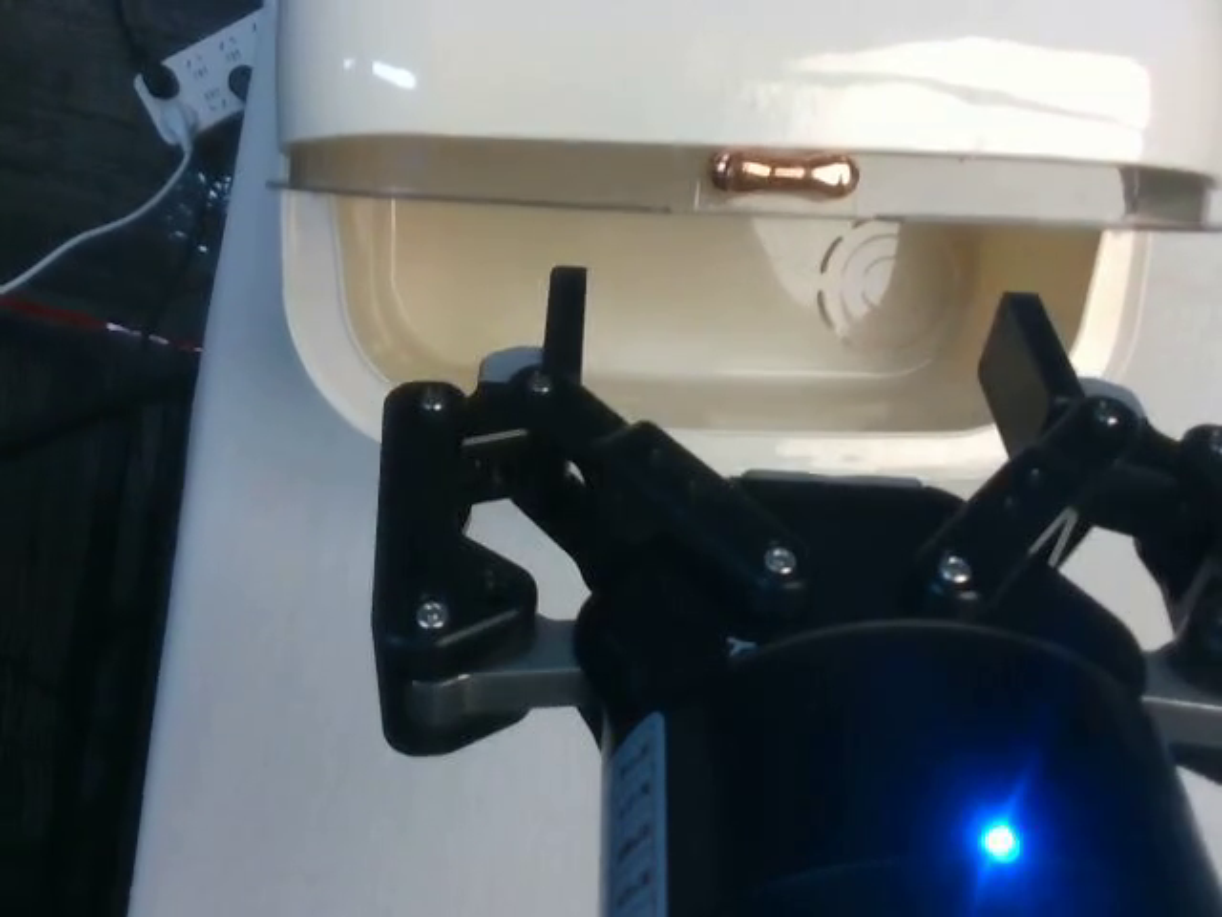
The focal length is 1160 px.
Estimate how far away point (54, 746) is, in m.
1.37
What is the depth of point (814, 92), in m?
0.34
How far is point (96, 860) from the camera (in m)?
1.41
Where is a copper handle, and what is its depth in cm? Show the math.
Location: (783, 176)
Opposite edges: (711, 173), (858, 176)
Span in the image = sqrt((858 - 711)^2 + (176 - 173)^2) = 147 px
Actual span: about 4.4 cm
Depth = focal length * actual span / span in the image = 1160 * 4.4 / 147 = 34.7 cm
